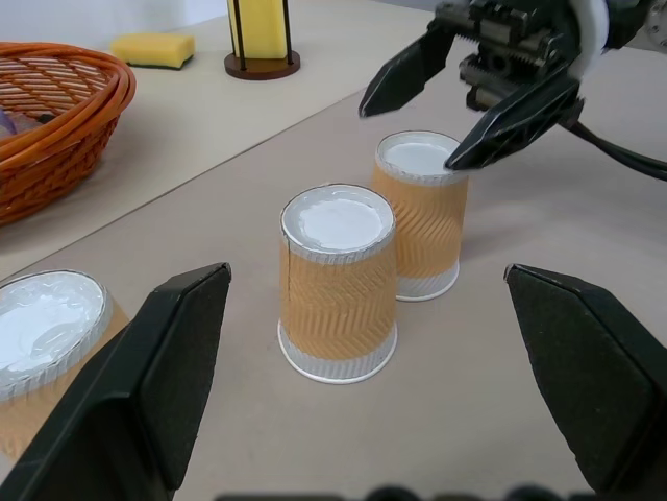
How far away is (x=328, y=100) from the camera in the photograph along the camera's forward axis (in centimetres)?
47.9

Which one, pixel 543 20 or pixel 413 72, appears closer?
pixel 543 20

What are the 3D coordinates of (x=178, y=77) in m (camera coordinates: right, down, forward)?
(-0.203, -0.226, 0.536)

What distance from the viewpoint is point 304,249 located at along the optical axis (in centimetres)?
17.7

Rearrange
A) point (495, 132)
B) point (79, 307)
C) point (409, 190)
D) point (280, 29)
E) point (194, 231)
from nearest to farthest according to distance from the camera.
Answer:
point (79, 307)
point (495, 132)
point (409, 190)
point (194, 231)
point (280, 29)

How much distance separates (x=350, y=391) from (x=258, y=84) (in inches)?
16.84

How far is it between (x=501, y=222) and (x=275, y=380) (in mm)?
203

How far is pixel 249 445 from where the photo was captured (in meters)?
0.194

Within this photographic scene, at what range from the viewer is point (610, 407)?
0.221 feet

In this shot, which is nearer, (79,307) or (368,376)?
(79,307)

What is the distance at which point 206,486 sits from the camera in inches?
7.08

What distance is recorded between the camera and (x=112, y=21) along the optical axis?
614 mm

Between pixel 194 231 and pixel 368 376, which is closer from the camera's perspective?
pixel 368 376

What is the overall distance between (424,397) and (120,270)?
0.210m

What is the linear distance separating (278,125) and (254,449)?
330mm

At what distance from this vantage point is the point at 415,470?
184 mm

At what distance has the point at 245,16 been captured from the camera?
0.509 m

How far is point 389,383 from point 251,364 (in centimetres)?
7.5

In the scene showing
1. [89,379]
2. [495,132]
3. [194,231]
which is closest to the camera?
[89,379]

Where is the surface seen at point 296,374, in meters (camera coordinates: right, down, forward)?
(-0.020, 0.066, 0.223)

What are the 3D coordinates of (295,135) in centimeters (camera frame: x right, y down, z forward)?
(-3.9, -11.7, 41.7)

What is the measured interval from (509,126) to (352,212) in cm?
8.0

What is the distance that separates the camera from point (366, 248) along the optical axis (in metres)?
0.176
